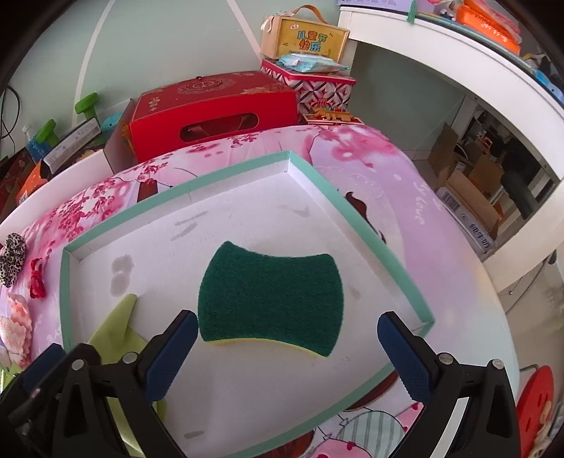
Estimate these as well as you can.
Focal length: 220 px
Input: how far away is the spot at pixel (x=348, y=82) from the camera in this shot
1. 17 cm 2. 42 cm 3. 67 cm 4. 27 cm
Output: 2
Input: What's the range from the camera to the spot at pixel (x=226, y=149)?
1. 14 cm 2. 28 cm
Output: 2
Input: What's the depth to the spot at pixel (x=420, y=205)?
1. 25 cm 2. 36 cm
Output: 1
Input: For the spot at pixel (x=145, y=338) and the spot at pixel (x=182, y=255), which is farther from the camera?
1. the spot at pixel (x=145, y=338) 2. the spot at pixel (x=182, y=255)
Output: 2
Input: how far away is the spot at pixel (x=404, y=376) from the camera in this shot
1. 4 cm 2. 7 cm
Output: 2
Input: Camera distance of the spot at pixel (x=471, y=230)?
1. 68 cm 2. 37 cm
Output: 2
